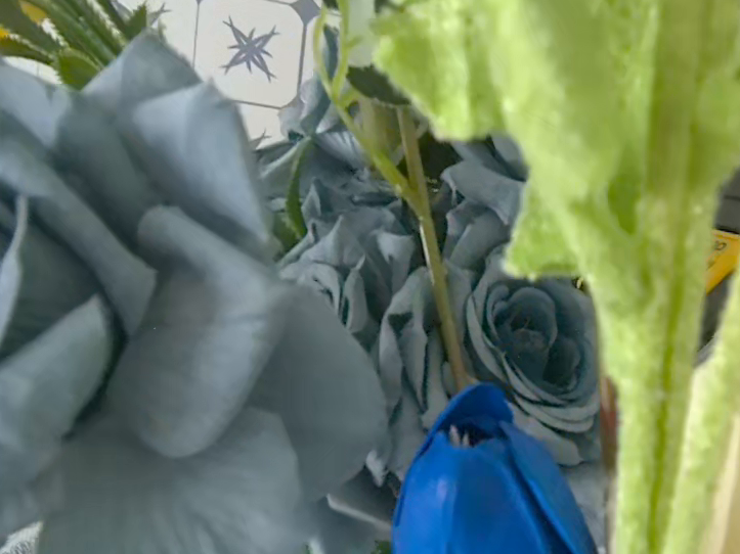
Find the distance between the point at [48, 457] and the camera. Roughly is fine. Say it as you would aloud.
Eleven centimetres.
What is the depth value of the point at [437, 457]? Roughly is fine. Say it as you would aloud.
Eleven centimetres.
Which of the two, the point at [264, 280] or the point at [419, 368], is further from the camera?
The point at [419, 368].
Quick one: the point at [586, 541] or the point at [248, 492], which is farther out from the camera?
The point at [248, 492].
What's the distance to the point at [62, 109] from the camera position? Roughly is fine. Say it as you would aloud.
Twelve centimetres.
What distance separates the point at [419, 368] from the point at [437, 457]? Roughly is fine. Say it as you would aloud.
Five centimetres.
